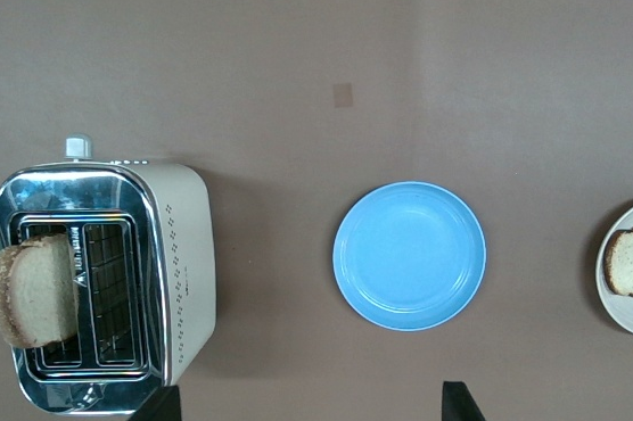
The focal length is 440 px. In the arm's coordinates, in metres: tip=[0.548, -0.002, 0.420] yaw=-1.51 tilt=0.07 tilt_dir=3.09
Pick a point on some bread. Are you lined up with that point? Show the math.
Bread: at (32, 273)
Spot straight below the gripper: (338, 222)
Gap right in the picture ≈ -0.268 m
Gap up in the picture ≈ -0.011 m
Picture right, in the arm's axes = (cos(yaw), sin(yaw)) = (cos(-1.51), sin(-1.51)) = (0.061, -0.998)
Picture up, in the arm's axes = (-sin(yaw), cos(yaw)) = (0.998, 0.061)
Move = gap right * picture right + gap up * picture up = -0.268 * (0.061, -0.998) + (-0.011) * (0.998, 0.061) = (-0.027, 0.267) m
Target = tip + move = (0.548, -0.002) + (-0.027, 0.267) = (0.521, 0.265) m
Distance to move = sqrt((-0.027)^2 + 0.267^2) = 0.268 m
Lined up (within 0.02 m)? 0.268 >= 0.02, so no
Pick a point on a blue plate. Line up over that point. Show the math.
Blue plate: at (409, 258)
Spot straight below the gripper: (338, 222)
Gap right in the picture ≈ 0.094 m
Gap up in the picture ≈ -0.050 m
Picture right, in the arm's axes = (cos(yaw), sin(yaw)) = (cos(-1.51), sin(-1.51)) = (0.061, -0.998)
Picture up, in the arm's axes = (-sin(yaw), cos(yaw)) = (0.998, 0.061)
Move = gap right * picture right + gap up * picture up = 0.094 * (0.061, -0.998) + (-0.050) * (0.998, 0.061) = (-0.044, -0.097) m
Target = tip + move = (0.548, -0.002) + (-0.044, -0.097) = (0.504, -0.099) m
Distance to move = sqrt((-0.044)^2 + (-0.097)^2) = 0.107 m
Lined up before the move (within 0.02 m)? 0.107 >= 0.02, so no
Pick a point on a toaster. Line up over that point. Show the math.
Toaster: at (136, 221)
Spot straight below the gripper: (338, 222)
Gap right in the picture ≈ -0.181 m
Gap up in the picture ≈ 0.031 m
Picture right, in the arm's axes = (cos(yaw), sin(yaw)) = (cos(-1.51), sin(-1.51)) = (0.061, -0.998)
Picture up, in the arm's axes = (-sin(yaw), cos(yaw)) = (0.998, 0.061)
Move = gap right * picture right + gap up * picture up = -0.181 * (0.061, -0.998) + 0.031 * (0.998, 0.061) = (0.020, 0.183) m
Target = tip + move = (0.548, -0.002) + (0.020, 0.183) = (0.568, 0.181) m
Distance to move = sqrt(0.020^2 + 0.183^2) = 0.184 m
Lined up before the move (within 0.02 m)? 0.184 >= 0.02, so no
